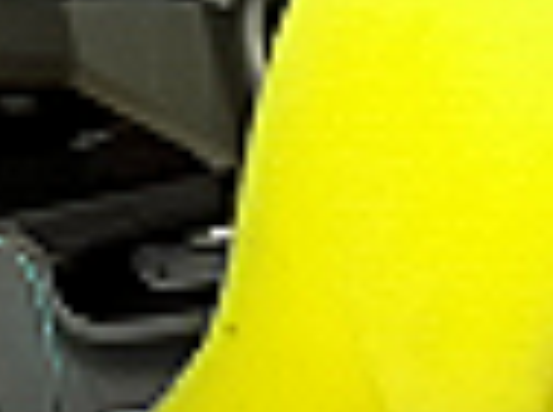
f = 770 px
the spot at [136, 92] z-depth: 299 millimeters.
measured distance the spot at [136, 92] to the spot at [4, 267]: 274 millimeters.
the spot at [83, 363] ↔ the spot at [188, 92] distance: 246 millimeters.
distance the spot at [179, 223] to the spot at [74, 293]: 115 millimeters.
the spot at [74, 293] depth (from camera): 486 millimeters.
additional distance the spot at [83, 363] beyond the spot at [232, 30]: 154 millimeters.
